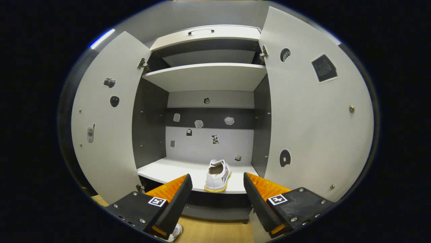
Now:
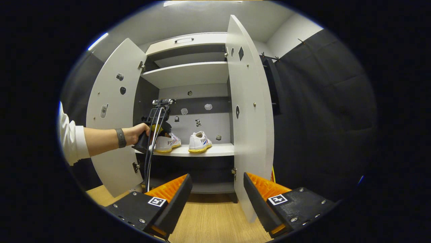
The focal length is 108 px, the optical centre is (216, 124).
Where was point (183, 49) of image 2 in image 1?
[199, 42]
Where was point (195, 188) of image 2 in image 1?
[207, 219]
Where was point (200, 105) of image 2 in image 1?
[219, 118]
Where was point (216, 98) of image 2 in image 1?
[239, 110]
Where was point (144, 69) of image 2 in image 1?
[148, 68]
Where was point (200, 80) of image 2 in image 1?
[221, 85]
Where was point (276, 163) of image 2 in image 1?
hidden
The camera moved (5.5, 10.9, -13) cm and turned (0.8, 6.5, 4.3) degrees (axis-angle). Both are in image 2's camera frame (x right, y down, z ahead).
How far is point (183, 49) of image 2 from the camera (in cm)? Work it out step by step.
In image 1: (199, 42)
Lens distortion: too large to triangulate
Depth ≈ 46.0 cm
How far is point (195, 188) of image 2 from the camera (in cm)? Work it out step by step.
In image 1: (207, 219)
Lens distortion: too large to triangulate
Depth ≈ 37.2 cm
